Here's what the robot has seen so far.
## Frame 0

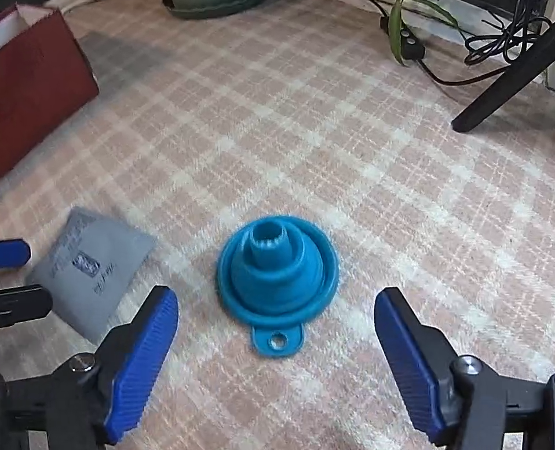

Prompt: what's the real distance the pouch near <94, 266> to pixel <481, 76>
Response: 33cm

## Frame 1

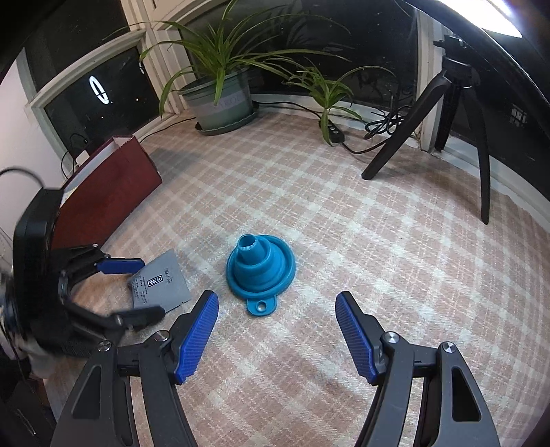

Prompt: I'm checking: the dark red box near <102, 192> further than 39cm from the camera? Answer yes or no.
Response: No

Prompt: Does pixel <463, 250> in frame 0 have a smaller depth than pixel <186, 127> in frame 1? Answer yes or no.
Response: Yes

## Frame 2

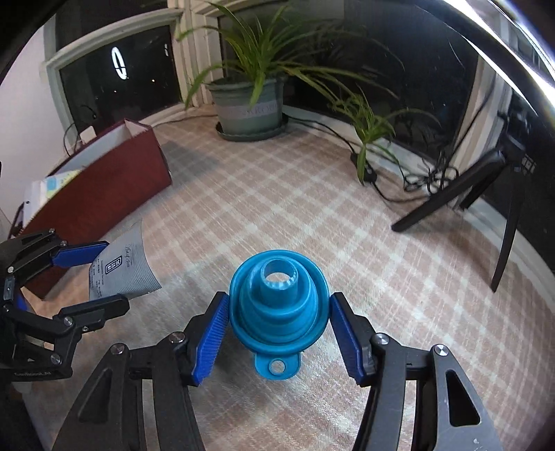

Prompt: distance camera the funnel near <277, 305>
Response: 10cm

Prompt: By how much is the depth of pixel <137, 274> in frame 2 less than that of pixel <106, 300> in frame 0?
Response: 6cm

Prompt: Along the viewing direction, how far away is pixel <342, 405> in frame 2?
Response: 12cm

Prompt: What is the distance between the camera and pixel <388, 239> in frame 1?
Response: 18cm

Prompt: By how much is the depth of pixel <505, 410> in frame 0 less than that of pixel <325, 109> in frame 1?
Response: 21cm

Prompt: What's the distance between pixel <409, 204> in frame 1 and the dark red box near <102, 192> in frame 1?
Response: 41cm

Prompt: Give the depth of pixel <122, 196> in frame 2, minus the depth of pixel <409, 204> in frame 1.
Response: 4cm

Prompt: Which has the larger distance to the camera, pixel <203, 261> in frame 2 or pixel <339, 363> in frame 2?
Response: Pixel <203, 261> in frame 2

